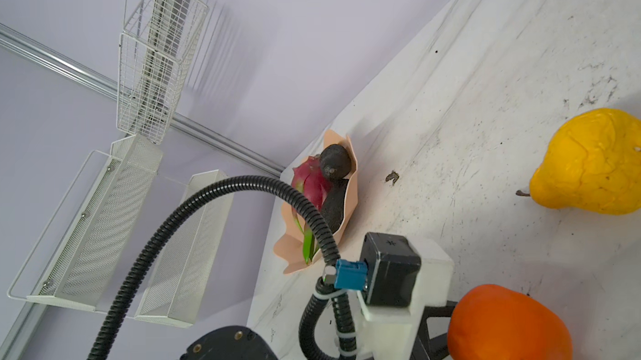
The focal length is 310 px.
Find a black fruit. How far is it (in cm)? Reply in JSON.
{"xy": [335, 163], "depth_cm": 48.2}
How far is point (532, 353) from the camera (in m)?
0.179
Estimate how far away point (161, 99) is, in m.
0.668
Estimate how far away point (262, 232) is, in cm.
91.4
